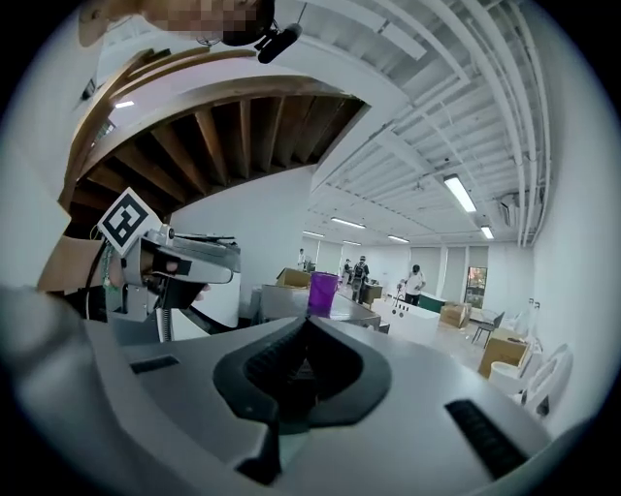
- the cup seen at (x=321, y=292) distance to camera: 77 cm
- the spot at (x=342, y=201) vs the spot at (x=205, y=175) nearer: The spot at (x=205, y=175)
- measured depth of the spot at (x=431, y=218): 326 cm
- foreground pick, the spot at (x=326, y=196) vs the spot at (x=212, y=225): The spot at (x=212, y=225)
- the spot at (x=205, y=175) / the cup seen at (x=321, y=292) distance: 172 cm
